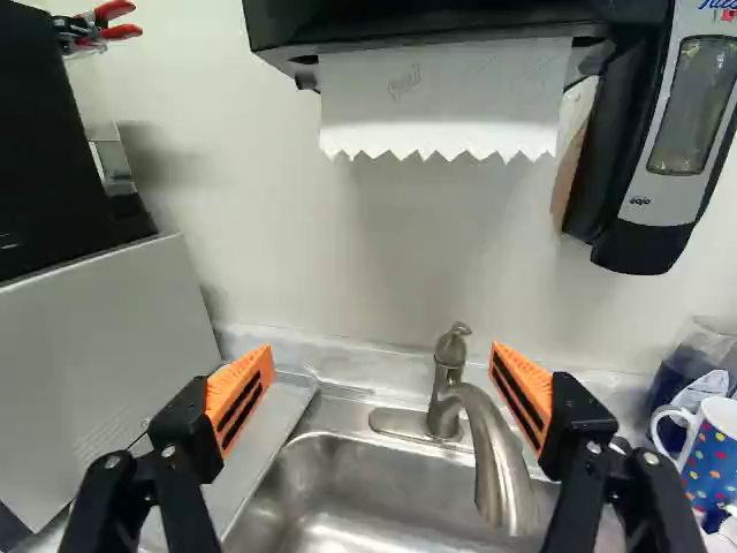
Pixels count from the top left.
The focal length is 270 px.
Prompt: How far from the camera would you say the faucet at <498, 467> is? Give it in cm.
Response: Roughly 23.6 cm.

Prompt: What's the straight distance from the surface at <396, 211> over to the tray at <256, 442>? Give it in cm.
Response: Roughly 45.9 cm.

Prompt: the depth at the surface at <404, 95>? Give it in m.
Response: Roughly 0.225 m.

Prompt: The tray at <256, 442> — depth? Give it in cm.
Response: Roughly 47.0 cm.

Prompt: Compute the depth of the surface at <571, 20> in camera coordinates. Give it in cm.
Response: Roughly 17.0 cm.

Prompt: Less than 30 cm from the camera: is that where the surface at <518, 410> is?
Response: Yes.

